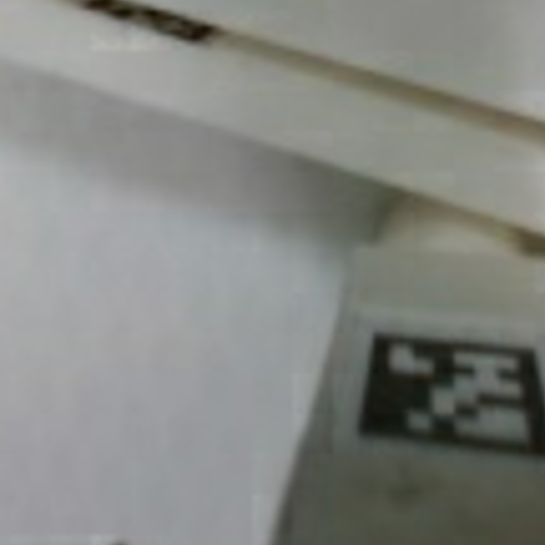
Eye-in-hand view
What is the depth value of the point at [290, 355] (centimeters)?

About 15.4 cm.

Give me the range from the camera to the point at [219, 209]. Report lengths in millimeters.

About 153 mm.

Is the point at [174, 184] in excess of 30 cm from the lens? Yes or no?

No.

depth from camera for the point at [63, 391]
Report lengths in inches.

About 6.5 in.

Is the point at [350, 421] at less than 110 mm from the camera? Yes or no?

Yes.

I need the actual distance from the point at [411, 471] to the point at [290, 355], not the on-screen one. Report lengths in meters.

About 0.083 m.

